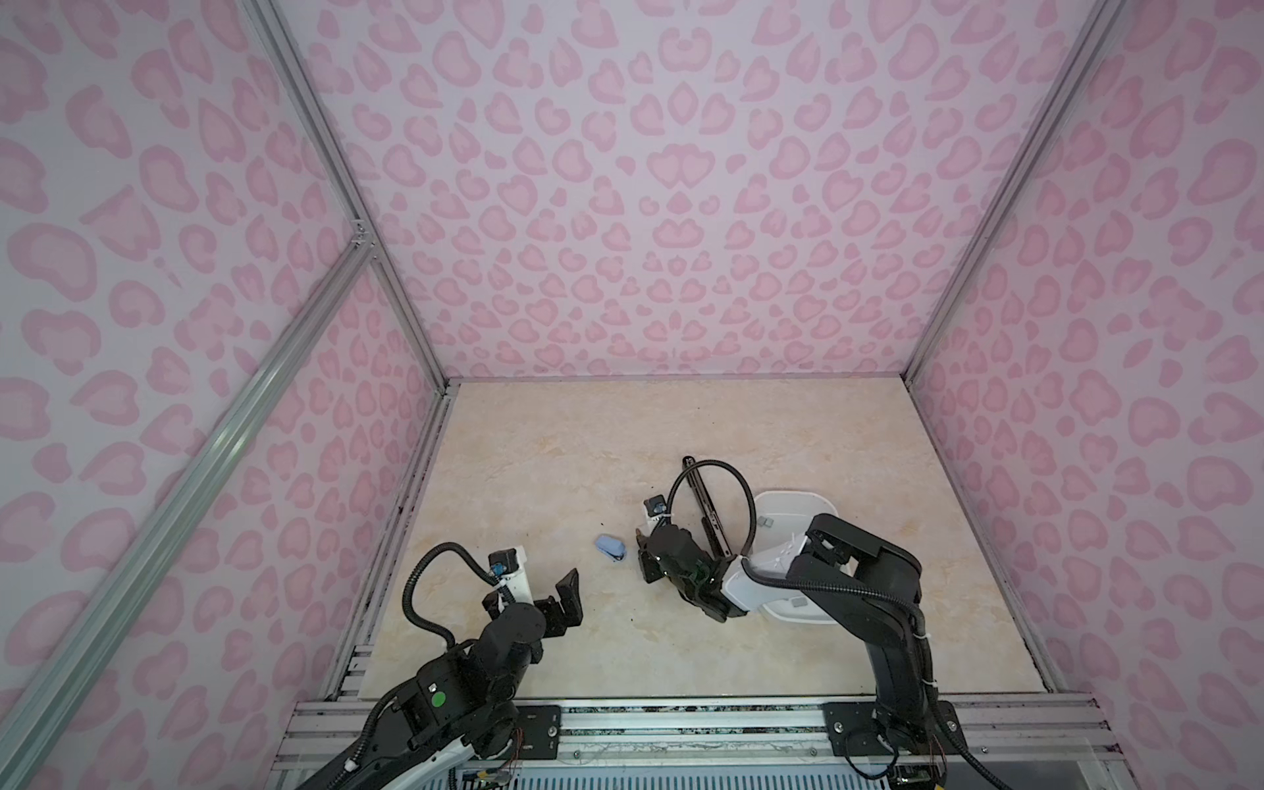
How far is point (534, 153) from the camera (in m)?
0.874
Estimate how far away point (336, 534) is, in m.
0.889
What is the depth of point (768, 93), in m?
0.808
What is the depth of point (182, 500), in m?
0.565
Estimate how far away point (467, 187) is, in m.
0.913
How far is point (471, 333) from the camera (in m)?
1.163
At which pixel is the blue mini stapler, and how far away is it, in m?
(615, 549), 0.915 m
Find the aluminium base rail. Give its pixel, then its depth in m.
(1035, 733), 0.748 m
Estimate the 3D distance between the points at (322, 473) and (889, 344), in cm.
124.0
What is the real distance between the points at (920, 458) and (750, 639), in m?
0.561
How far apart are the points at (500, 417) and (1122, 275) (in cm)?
115.9
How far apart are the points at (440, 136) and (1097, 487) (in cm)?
122.0
